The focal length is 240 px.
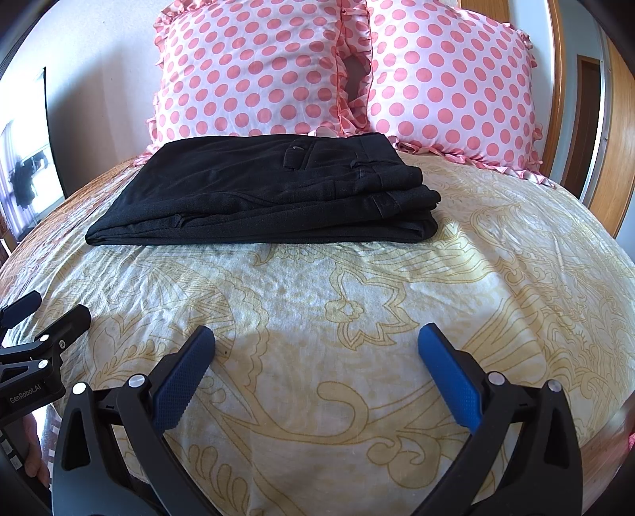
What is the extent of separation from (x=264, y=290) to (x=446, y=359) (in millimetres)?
106

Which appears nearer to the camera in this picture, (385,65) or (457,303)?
(457,303)

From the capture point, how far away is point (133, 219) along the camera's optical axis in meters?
0.168

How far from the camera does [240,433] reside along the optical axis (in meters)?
0.081

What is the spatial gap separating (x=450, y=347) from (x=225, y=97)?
0.506m

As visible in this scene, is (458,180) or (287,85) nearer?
(458,180)

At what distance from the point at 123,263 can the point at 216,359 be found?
0.136 m

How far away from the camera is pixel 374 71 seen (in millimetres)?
377

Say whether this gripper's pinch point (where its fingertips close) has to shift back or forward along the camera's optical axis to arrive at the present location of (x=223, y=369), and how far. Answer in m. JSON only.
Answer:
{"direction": "back", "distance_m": 0.024}

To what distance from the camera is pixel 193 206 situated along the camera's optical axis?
0.544 feet

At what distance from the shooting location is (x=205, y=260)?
0.166m

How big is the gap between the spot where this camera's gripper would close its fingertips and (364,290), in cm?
3.6

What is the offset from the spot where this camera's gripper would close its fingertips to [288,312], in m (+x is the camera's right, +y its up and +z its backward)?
(-0.017, 0.007, -0.004)

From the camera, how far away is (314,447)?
0.257ft

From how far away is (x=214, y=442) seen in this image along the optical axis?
0.250ft

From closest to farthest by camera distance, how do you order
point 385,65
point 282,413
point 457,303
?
point 282,413
point 457,303
point 385,65

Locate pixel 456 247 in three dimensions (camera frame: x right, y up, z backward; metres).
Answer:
(0.111, 0.010, -0.175)

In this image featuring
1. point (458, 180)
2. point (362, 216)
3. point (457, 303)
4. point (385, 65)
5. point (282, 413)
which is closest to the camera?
point (282, 413)

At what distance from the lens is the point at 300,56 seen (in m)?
0.344

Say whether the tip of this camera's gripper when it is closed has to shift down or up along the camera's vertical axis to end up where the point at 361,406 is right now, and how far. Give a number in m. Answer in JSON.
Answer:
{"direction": "down", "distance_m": 0.027}

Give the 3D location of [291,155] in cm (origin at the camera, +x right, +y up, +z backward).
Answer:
(-2.7, 11.1, -24.6)

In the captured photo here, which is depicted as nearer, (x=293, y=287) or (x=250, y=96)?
(x=293, y=287)

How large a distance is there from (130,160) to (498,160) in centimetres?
89.1

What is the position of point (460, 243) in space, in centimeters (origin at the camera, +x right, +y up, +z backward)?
(11.4, 1.2, -17.3)

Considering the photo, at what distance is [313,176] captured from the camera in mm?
203

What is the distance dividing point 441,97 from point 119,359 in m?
0.533

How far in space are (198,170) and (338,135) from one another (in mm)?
248
